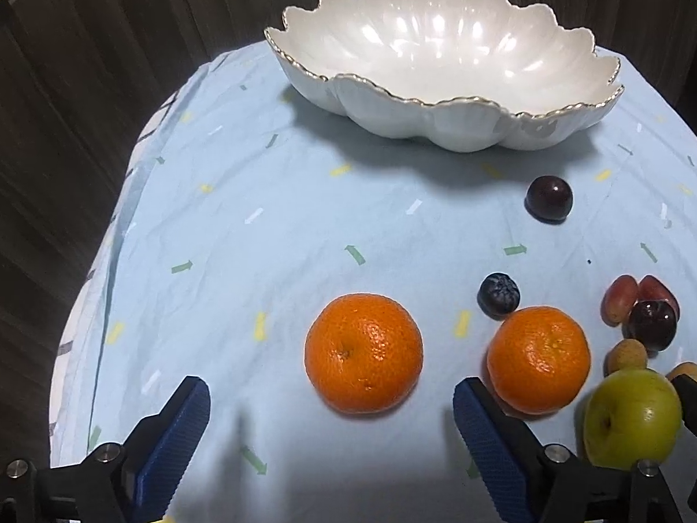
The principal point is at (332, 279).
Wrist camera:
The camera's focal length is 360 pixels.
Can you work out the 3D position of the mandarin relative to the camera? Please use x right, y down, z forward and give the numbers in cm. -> (1.2, 2.4, 12.5)
